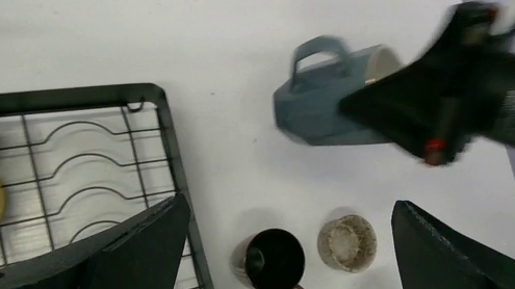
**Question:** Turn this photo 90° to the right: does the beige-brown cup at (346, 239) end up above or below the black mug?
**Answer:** Below.

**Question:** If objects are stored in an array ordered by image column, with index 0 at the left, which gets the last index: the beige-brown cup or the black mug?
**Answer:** The beige-brown cup.

